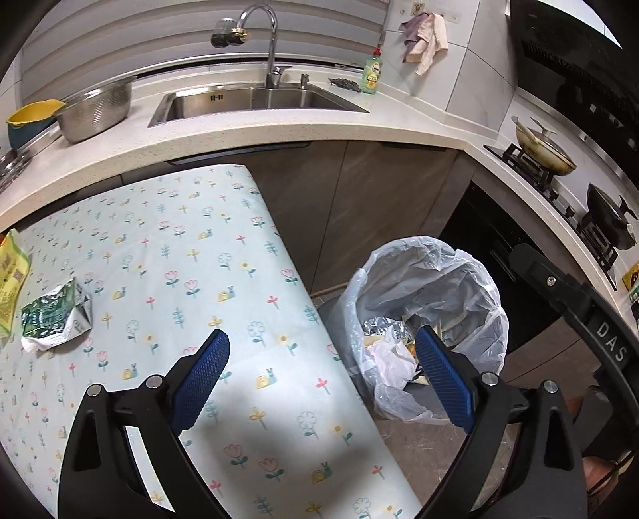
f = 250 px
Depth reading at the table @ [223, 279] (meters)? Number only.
0.254
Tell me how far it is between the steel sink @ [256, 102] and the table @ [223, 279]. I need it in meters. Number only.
0.792
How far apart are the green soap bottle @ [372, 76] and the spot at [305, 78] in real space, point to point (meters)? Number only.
0.291
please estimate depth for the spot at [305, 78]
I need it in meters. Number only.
0.740
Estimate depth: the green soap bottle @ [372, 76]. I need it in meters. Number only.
0.802
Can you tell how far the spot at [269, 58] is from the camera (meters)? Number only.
0.622
